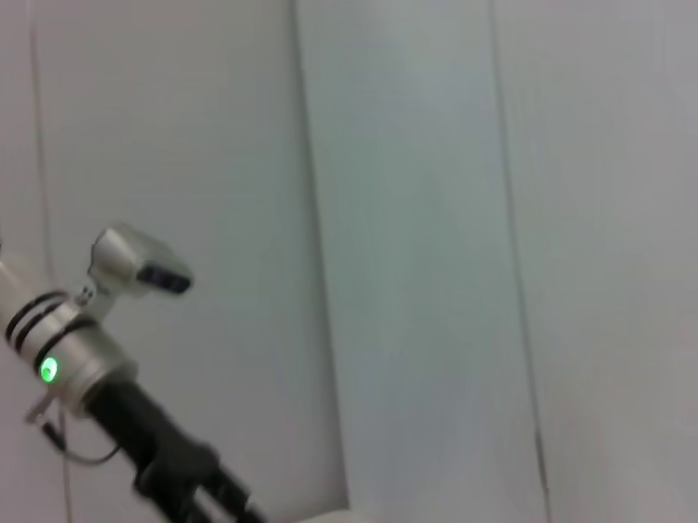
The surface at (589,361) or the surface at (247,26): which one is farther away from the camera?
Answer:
the surface at (247,26)
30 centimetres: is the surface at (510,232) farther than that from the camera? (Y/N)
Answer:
Y
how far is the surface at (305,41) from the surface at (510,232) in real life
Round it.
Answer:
46 centimetres
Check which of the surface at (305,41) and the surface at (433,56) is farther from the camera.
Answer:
the surface at (305,41)
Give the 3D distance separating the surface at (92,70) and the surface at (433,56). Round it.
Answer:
44 centimetres
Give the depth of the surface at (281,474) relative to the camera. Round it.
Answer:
91 centimetres
